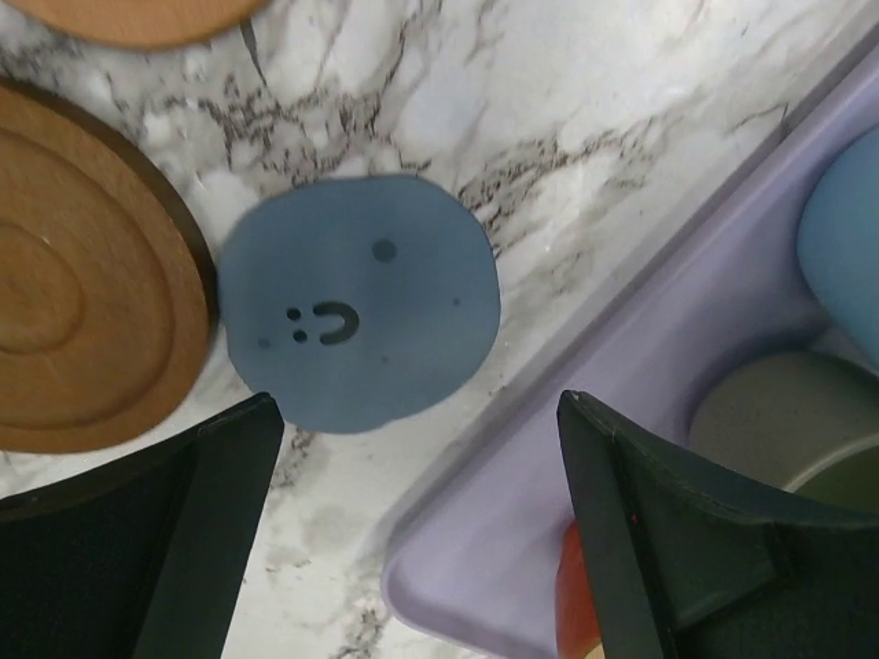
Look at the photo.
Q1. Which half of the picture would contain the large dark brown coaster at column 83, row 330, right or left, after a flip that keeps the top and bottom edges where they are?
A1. Right

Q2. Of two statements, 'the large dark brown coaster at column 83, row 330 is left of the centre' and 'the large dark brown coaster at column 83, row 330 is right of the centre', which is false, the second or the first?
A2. The second

